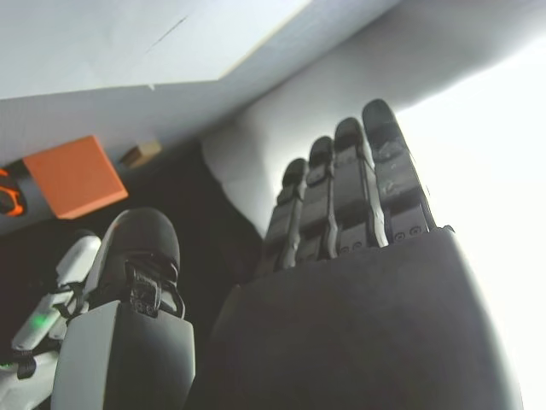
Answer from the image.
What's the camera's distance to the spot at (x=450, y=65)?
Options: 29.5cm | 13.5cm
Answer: 29.5cm
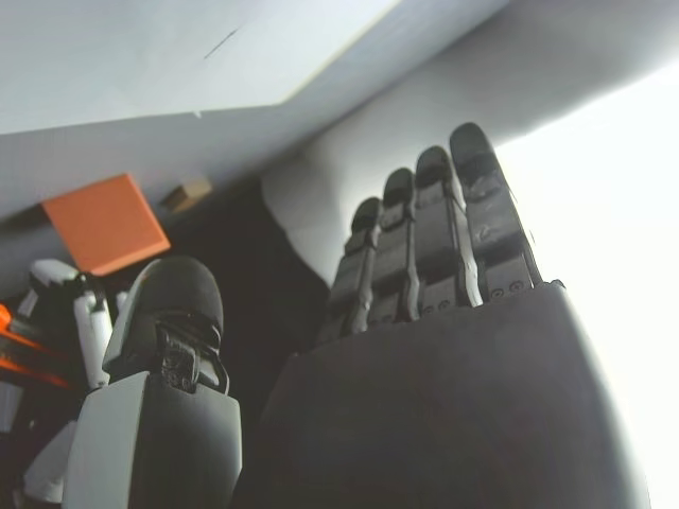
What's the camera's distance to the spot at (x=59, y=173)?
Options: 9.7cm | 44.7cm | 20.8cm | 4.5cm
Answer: 20.8cm
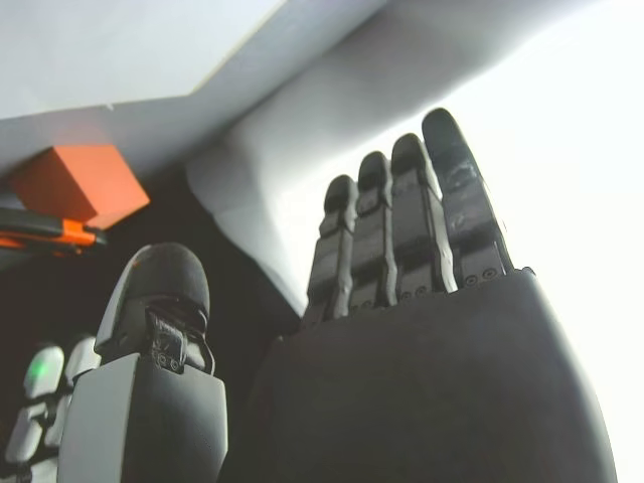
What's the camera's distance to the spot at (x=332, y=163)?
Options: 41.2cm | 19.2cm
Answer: 41.2cm
